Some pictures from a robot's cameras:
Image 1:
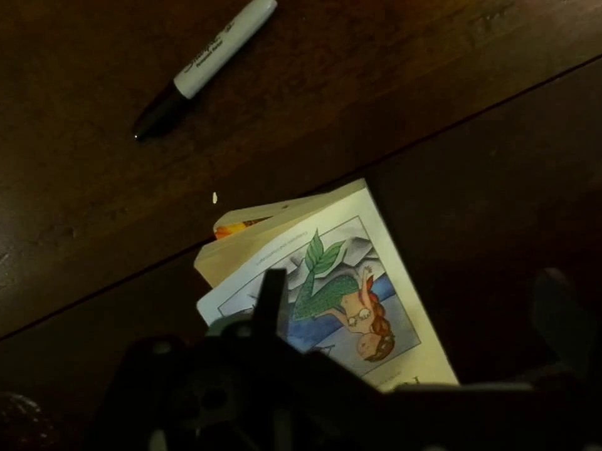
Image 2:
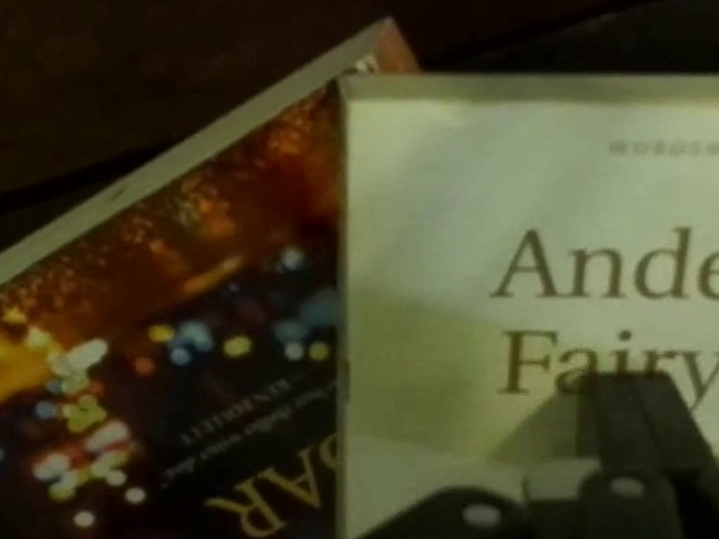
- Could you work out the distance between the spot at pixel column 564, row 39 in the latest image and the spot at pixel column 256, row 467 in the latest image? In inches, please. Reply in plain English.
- I'd say 3.9 in.
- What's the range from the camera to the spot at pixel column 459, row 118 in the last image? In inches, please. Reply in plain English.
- That's 5.9 in.
